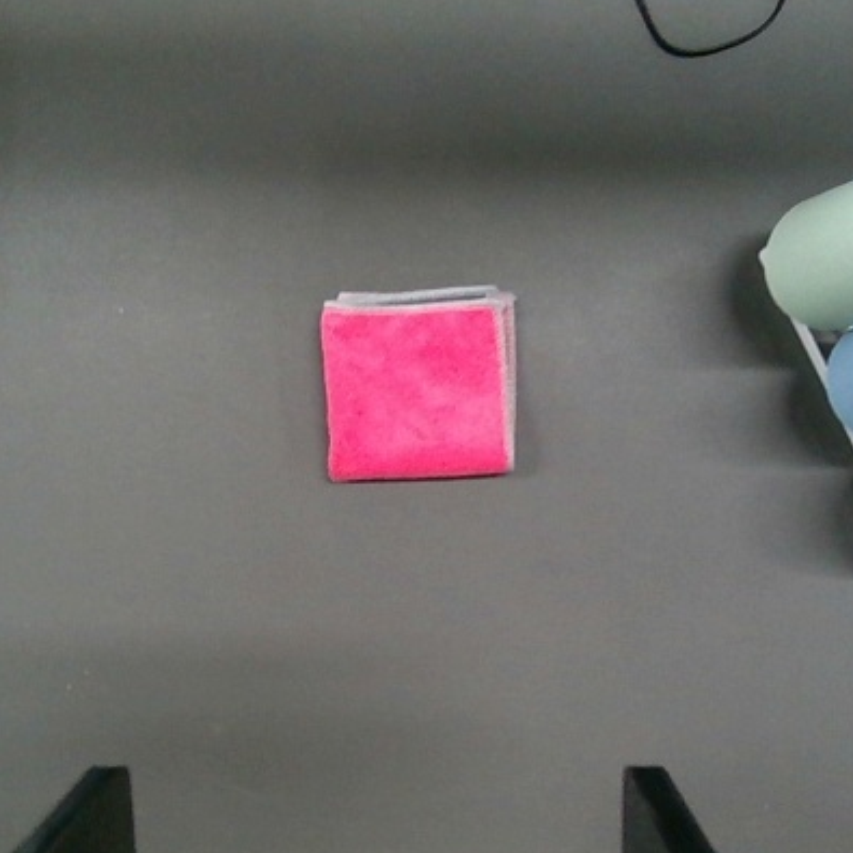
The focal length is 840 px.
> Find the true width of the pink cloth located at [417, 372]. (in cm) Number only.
11.9
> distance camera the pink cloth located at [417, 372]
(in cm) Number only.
53.5
